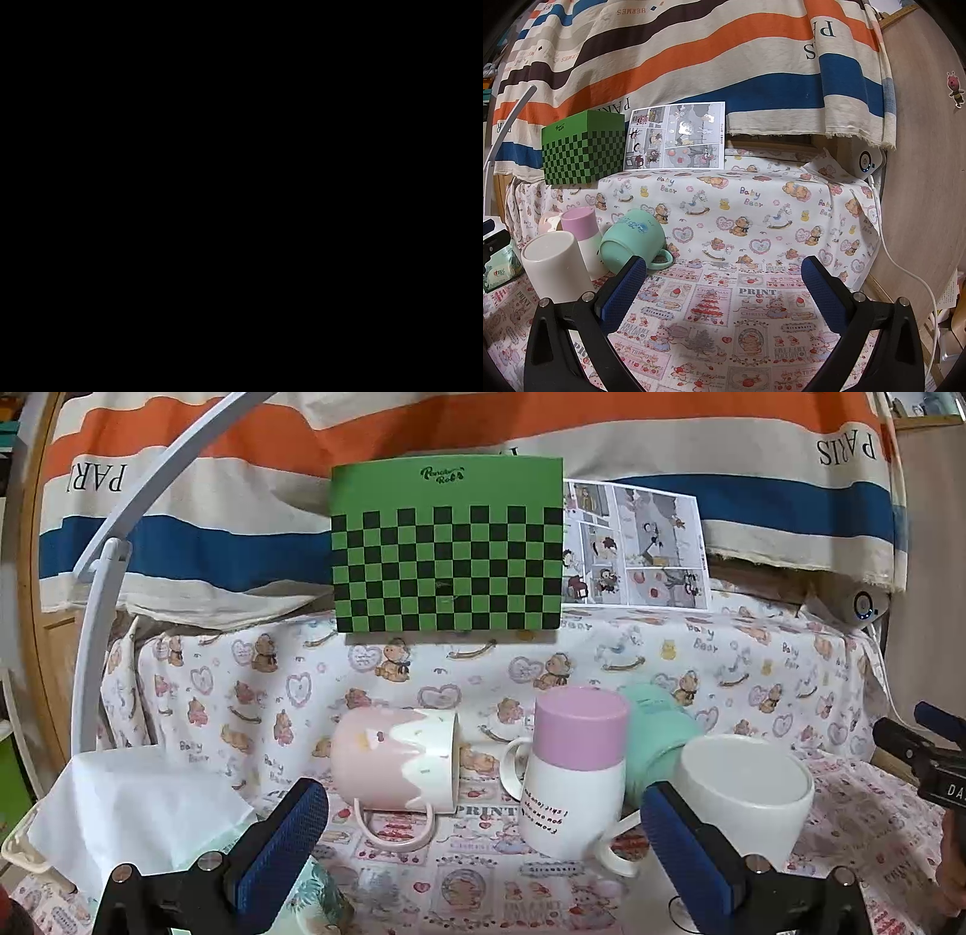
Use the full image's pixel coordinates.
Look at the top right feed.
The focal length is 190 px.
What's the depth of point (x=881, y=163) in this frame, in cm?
23.5

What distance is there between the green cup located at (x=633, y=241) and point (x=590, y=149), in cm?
18.7

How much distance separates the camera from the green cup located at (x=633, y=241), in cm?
23.5

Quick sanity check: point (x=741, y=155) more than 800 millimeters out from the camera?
no

